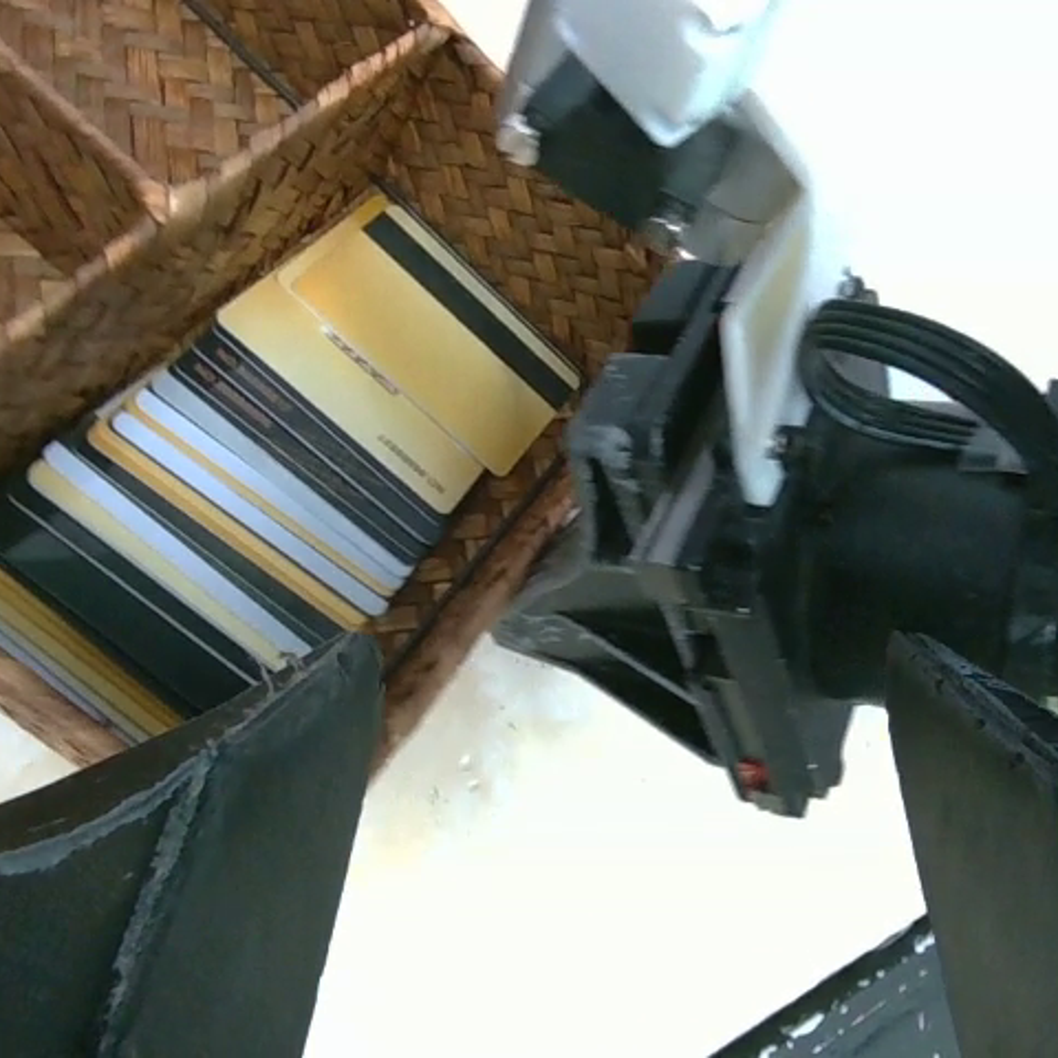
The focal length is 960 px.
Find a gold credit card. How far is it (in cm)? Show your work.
Position in the image: (417, 320)
Opposite edges: (327, 235), (537, 436)
Apparent span = √((537 − 327)² + (436 − 235)²) = 291 px
True span ≈ 8.8 cm
Depth = focal length × true span ÷ apparent span = 960 × 8.8 ÷ 291 = 29.0 cm
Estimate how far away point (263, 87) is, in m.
0.30
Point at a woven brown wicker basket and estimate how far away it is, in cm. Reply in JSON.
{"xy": [1, 177], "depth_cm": 23.3}
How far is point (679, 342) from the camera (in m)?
0.16
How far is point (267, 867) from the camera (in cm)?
10.3
